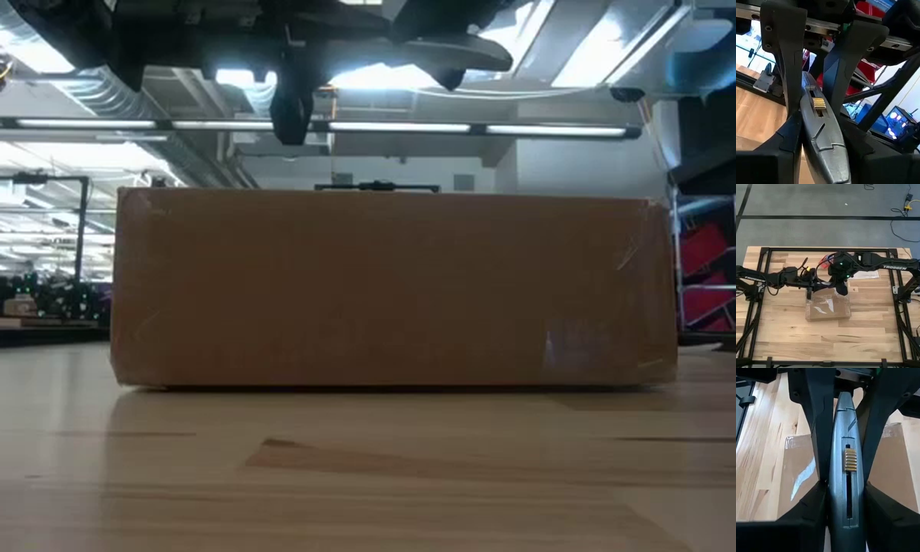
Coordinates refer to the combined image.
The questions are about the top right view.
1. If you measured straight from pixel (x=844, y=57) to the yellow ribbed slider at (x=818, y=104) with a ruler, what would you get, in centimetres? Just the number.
4.7
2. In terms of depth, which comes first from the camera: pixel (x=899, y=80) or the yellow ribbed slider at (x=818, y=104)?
yellow ribbed slider at (x=818, y=104)
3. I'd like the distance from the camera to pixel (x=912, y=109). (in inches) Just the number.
109.3
